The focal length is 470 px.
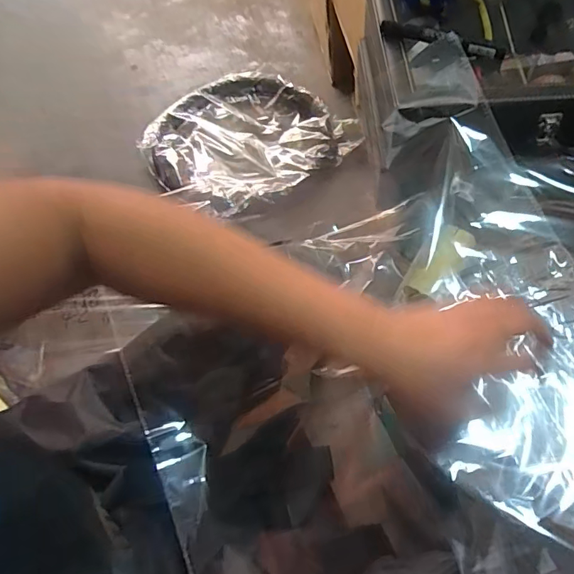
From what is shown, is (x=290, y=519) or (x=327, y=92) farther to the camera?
(x=327, y=92)

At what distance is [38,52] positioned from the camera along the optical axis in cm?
141.8

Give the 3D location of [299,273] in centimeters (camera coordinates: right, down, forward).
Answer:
(0.9, -1.0, 30.8)

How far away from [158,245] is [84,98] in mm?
1246

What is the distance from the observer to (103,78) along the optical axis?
131.9 centimetres

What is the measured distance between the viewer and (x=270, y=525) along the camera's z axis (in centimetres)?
42.7

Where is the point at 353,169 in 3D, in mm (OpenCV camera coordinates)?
(151, -267, 1026)

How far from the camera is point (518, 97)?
44.8 cm

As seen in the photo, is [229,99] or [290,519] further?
[229,99]

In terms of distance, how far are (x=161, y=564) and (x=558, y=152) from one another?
1.726 feet

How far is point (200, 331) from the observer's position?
1.484ft

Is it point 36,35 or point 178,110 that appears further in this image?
point 36,35

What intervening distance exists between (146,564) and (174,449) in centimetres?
8.4

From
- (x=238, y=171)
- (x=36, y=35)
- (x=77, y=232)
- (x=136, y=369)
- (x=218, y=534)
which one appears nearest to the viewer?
(x=77, y=232)

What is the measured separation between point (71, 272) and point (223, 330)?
7.04 inches

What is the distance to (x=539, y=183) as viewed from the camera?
0.458 meters

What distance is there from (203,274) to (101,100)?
3.972 feet

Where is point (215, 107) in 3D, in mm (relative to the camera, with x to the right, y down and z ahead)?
(-170, -447, 1173)

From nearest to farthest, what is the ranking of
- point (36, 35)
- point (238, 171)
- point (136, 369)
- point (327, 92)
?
1. point (136, 369)
2. point (238, 171)
3. point (327, 92)
4. point (36, 35)

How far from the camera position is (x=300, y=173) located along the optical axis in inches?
40.75

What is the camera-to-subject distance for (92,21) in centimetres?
145.9

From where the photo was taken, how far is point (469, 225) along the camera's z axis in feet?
1.529

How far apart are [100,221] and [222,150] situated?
2.902 ft
